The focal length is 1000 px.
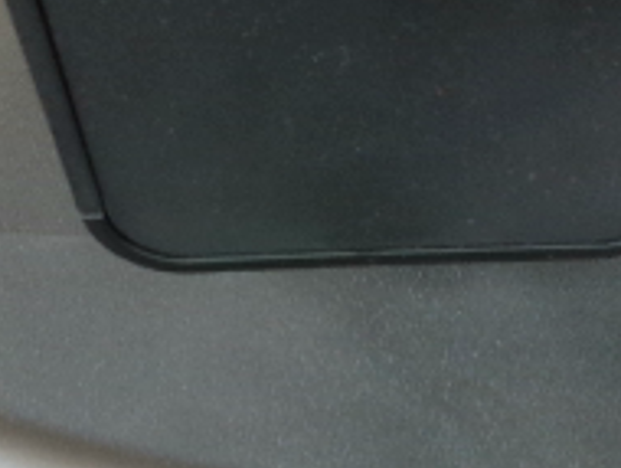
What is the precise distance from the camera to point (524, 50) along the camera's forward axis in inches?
6.42

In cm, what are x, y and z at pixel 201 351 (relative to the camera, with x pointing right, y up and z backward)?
(-3.4, -3.7, -31.2)

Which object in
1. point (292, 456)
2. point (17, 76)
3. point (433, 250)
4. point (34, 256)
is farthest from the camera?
point (17, 76)

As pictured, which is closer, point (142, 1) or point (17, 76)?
point (142, 1)

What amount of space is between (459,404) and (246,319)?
0.073m

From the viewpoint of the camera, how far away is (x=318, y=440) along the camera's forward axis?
281mm

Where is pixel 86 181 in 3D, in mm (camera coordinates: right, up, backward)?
(-42, 10, -185)

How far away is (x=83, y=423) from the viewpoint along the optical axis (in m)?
0.300

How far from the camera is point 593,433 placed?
0.917 ft

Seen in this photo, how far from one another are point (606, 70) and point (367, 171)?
0.044 m

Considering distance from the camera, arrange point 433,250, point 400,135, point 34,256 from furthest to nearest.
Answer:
point 34,256 > point 433,250 > point 400,135

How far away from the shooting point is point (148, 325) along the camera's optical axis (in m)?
0.323

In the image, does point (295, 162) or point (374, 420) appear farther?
point (374, 420)

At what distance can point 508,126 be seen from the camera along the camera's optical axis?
175 millimetres

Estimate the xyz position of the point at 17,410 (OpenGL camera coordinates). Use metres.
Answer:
(-0.090, -0.055, -0.305)

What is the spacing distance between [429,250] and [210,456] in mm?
115

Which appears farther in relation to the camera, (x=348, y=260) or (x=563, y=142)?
(x=348, y=260)

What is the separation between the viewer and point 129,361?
314 millimetres

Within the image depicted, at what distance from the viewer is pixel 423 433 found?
0.912 ft

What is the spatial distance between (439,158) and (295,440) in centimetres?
12.7

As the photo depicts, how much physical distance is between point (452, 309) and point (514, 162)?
130 millimetres

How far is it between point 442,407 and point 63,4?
0.171 m

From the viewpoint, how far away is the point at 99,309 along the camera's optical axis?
0.331m
